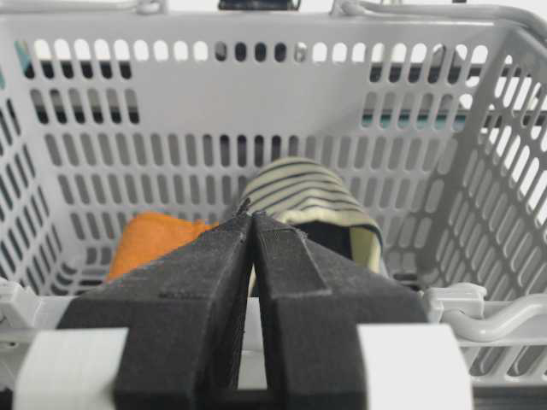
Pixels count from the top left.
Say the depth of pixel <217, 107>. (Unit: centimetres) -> 40.5
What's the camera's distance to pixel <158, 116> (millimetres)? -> 410
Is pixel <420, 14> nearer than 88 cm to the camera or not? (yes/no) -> Yes
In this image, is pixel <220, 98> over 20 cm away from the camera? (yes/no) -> Yes
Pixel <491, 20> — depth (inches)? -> 14.3
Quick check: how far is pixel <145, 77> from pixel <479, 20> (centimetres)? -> 23.4
